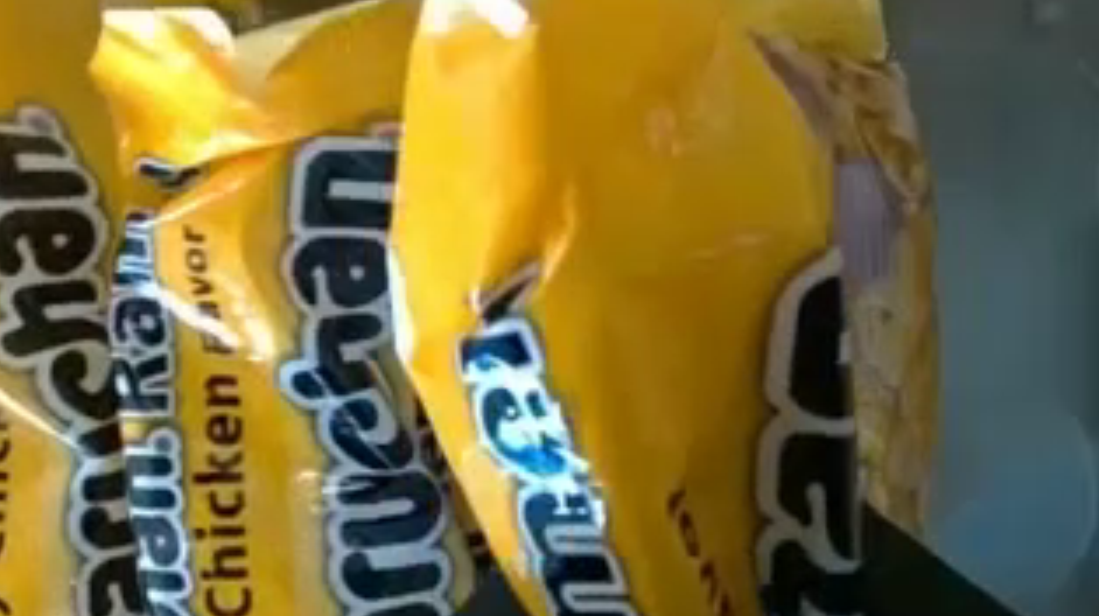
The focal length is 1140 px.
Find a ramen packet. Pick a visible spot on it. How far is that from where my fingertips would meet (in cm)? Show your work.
Where the fingertips would meet: at (715, 555), depth ≈ 11.0 cm
Ramen packet: at (621, 271), depth ≈ 6.8 cm
Forward = object depth - fingertip depth = 6.8 - 11.0 = -4.2 cm
Right of the fingertips ≈ -0.9 cm
Down from the fingertips ≈ -2.4 cm
Straight-line distance = sqrt(forward^2 + right^2 + down^2) = sqrt((-4.2)^2 + (-0.9)^2 + (-2.4)^2) = 4.9 cm
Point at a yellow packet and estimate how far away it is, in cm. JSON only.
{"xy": [295, 502], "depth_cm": 12.0}
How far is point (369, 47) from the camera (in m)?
0.12
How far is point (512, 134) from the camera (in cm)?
6.7
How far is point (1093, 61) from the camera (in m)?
0.18
